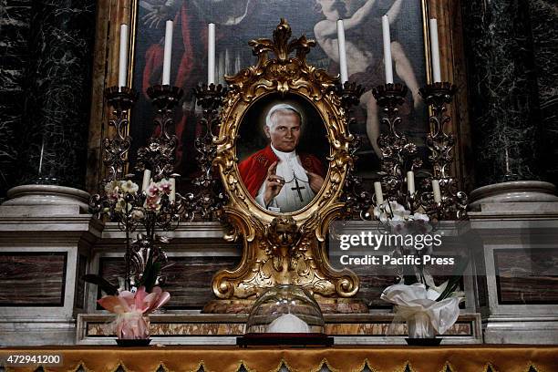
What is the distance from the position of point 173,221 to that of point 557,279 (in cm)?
261

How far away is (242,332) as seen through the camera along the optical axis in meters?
3.97

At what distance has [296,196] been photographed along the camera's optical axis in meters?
4.61

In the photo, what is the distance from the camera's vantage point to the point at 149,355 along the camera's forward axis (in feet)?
8.33

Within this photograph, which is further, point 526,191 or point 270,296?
point 526,191

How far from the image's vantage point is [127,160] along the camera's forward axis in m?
5.14

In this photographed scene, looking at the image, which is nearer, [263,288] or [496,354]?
[496,354]

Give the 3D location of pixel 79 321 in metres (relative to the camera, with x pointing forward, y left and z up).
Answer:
(4.04, 1.29, -0.87)

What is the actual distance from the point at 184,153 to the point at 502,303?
275 centimetres

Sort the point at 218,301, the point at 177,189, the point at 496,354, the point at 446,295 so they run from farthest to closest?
the point at 177,189 → the point at 218,301 → the point at 446,295 → the point at 496,354

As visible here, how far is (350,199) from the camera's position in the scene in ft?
15.0

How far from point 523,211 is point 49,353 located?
123 inches

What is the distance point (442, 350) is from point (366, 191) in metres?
2.57

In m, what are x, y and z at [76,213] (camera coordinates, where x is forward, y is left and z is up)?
(4.38, 1.42, -0.19)

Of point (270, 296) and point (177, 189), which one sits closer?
point (270, 296)

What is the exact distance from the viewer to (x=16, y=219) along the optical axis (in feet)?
13.8

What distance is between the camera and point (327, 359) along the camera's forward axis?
99.5 inches

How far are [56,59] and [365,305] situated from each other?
3.00m

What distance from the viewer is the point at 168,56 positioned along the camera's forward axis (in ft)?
14.7

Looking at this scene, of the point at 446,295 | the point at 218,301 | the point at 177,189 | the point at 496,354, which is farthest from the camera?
the point at 177,189

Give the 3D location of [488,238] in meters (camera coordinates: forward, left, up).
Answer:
(4.24, -1.42, -0.36)

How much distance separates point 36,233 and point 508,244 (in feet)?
10.4

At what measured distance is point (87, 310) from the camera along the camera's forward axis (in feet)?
14.8
